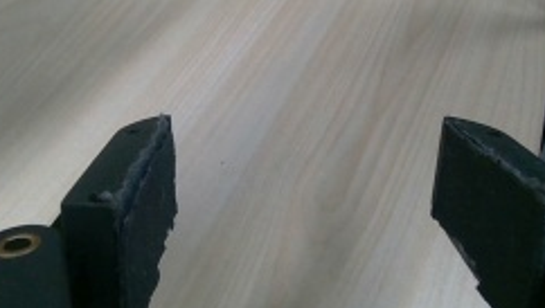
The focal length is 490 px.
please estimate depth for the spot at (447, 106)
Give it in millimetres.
216
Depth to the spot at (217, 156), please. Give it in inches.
7.7
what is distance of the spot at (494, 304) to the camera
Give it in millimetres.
85
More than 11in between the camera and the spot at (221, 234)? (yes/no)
No.
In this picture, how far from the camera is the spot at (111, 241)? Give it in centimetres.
7.1
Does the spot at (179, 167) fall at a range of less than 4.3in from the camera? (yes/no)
No.
